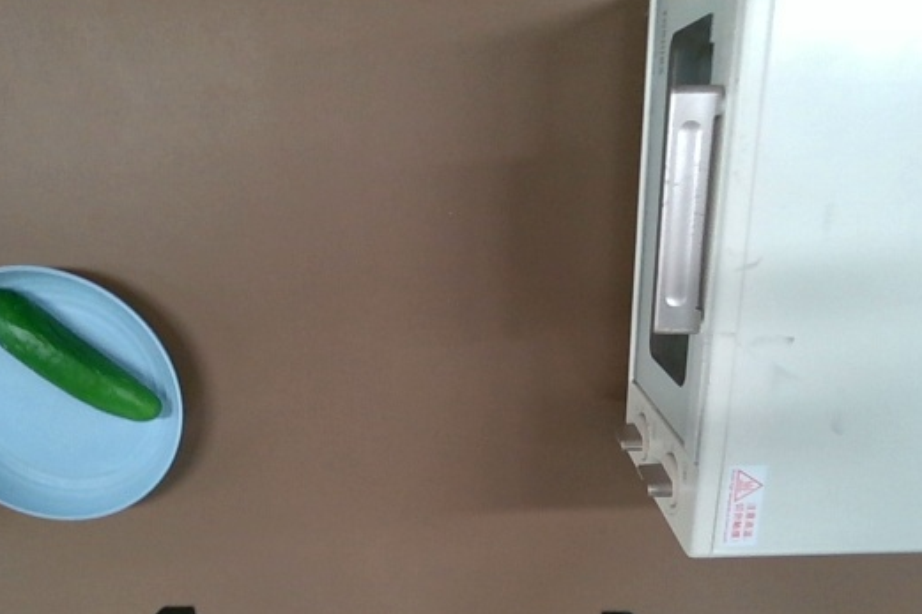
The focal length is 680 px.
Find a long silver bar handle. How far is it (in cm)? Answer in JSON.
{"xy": [696, 103], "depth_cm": 35.5}
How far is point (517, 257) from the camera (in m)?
0.568
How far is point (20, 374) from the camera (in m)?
0.581
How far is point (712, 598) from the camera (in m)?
0.682
